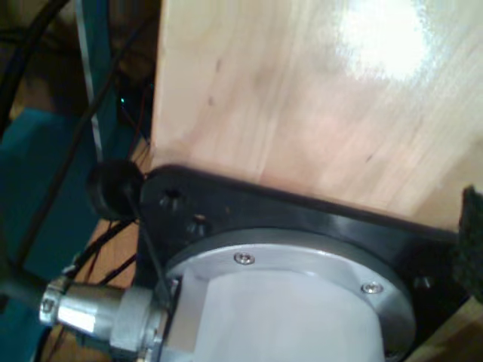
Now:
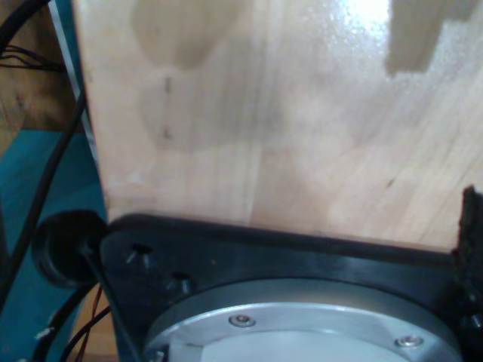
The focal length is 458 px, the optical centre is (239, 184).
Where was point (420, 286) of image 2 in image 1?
[384, 245]
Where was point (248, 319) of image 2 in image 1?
[249, 257]
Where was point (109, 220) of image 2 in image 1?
[151, 167]
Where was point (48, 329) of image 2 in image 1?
[74, 265]
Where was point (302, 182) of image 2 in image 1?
[304, 150]
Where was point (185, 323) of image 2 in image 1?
[198, 257]
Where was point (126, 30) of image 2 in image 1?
[196, 22]
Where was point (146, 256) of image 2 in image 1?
[175, 200]
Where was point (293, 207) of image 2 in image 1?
[294, 171]
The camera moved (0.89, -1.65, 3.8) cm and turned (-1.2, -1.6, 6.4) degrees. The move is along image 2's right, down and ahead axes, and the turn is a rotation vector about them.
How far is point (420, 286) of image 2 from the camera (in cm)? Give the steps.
Match in image 1: (384, 245)
Lens distortion: small
With the camera's turn undone = (384, 245) rotated by (1.2, 1.6, -6.4) degrees = (403, 218)
Disparity in y = 218 - 286 = -68 px
Pixels from centre = 218 - 184 = 34 px
Depth = (focal length · move down - pixels from centre · move ahead) / disparity = (458 · (-1.65) - 34 · 3.8) / (-68) = (-755.7 - 129.2) / (-68) = -884.9 / (-68) = 13.0 cm
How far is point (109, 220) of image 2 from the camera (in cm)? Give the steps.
Match in image 1: (151, 167)
Lens distortion: small
With the camera's turn undone = (151, 167) rotated by (1.2, 1.6, -6.4) degrees = (162, 167)
Disparity in x = 162 - 109 = 53 px
Pixels from centre = 162 - 239 = -77 px
Depth = (focal length · move right - pixels from centre · move ahead) / disparity = (458 · 0.89 - (-77) · 3.8) / 53 = (407.62 - (-292.6)) / 53 = 700.22 / 53 = 13.2 cm
